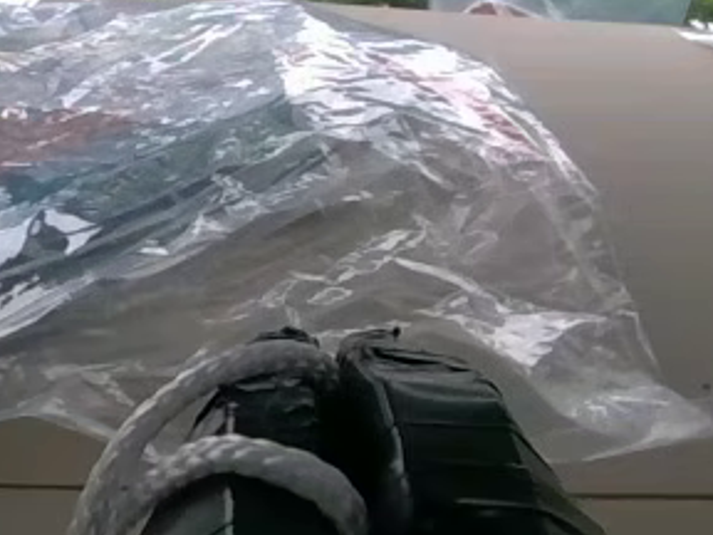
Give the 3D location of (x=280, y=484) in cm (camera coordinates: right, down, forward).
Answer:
(-0.5, 1.5, 6.7)

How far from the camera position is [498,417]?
76 mm

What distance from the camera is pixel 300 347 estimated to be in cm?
8.6

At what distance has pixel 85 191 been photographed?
0.25 m

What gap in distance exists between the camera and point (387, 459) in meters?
0.07

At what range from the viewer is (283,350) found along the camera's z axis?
8.5cm

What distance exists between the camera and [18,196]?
24.4 cm

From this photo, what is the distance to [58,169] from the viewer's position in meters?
0.25

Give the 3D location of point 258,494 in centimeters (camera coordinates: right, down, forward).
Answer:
(-0.7, 1.5, 6.5)

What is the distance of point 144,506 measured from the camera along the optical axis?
0.07m

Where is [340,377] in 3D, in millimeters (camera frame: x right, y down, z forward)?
(-2, 10, 85)

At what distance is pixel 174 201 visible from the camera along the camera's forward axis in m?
0.25
